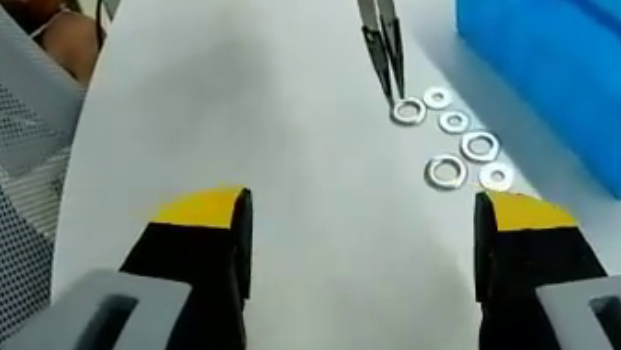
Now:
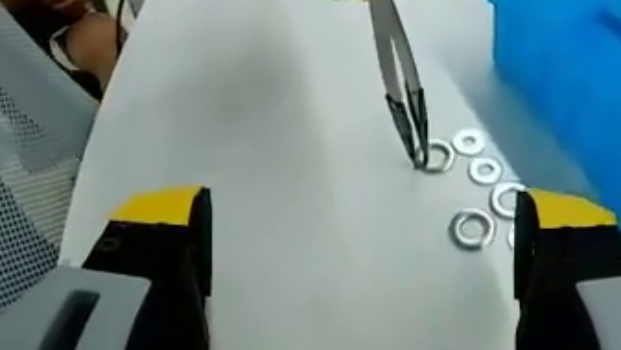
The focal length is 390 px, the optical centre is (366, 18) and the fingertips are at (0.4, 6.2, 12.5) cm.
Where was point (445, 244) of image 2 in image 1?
[421, 186]
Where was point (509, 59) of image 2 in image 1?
[471, 24]
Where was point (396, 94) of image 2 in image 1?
[372, 24]
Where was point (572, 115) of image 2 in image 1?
[531, 71]
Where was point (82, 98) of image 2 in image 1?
[71, 84]
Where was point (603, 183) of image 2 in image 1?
[564, 129]
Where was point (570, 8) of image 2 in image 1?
out of view
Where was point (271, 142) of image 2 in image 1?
[247, 127]
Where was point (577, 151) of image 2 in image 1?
[538, 102]
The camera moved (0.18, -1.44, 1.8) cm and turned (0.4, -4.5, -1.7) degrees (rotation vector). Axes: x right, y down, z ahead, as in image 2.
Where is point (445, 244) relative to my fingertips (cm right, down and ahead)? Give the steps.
In image 1: (421, 186)
Lens distortion: too large to triangulate
Depth by eye ≈ 13.4 cm
Right of the camera ≈ 3.1 cm
Down from the camera ≈ 9.0 cm
From the fingertips = (right, down, depth) - fingertips = (3.1, 9.0, 13.4) - (0.4, 6.2, 12.5) = (2.7, 2.8, 0.9) cm
Is that point where the fingertips would close? no
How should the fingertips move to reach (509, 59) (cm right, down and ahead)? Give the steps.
In image 1: (471, 24)
Lens distortion: too large to triangulate
Depth by eye ≈ 19.8 cm
Right of the camera ≈ 7.6 cm
Down from the camera ≈ 2.2 cm
From the fingertips = (right, down, depth) - fingertips = (7.6, 2.2, 19.8) - (0.4, 6.2, 12.5) = (7.2, -4.0, 7.3) cm
Is that point where the fingertips would close? no
